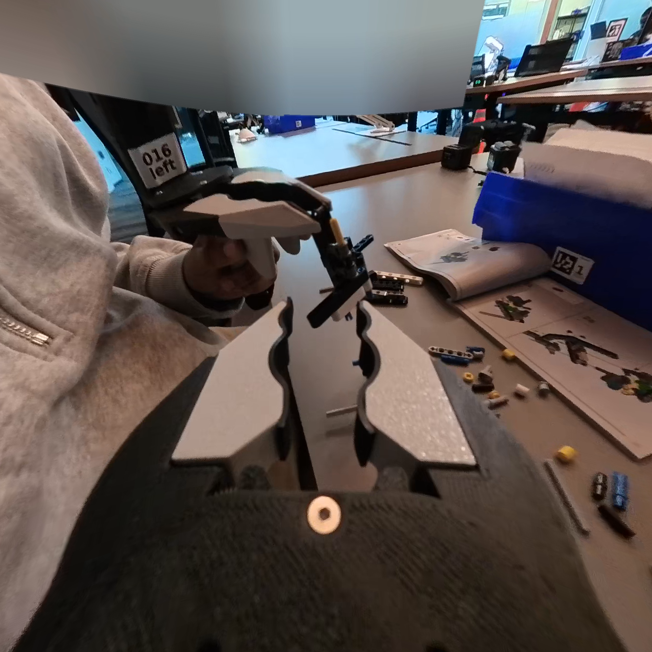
Please report the distance between the lens and the point at (37, 439). I need it in cm. Use a full sentence.
Answer: Seen from the camera, the point at (37, 439) lies at a depth of 12.0 centimetres.
What's the straight distance from the point at (363, 185) over to the point at (583, 37) in cm? Use a full sentence.
Answer: The 3D distance between the point at (363, 185) and the point at (583, 37) comes to 728.8 centimetres.
The point at (583, 37) — depth in cm? Use a full sentence.
Answer: Judging by eye, the point at (583, 37) is 461.1 centimetres from the camera.
From this vantage point, how far off is the point at (602, 5) in cm? Tell me briefly.
Answer: The depth of the point at (602, 5) is 421.3 centimetres.
How far apart, point to point, are the point at (631, 7) and the point at (62, 538) in cm? Use a full sentence.
Answer: The direct distance between the point at (631, 7) and the point at (62, 538) works out to 769.1 centimetres.
Please report the distance between the lens and the point at (631, 7). I need it in cm. Use a full sentence.
Answer: The camera sees the point at (631, 7) at a depth of 402.1 centimetres.
How far away from the viewer does the point at (62, 538) sit in cm? Use a full sentence.
Answer: Along the camera's viewing axis, the point at (62, 538) is 11.1 centimetres out.
How far away from the viewer does the point at (374, 210) sit in cm? Tell me briefly.
Answer: The depth at the point at (374, 210) is 58.4 centimetres.
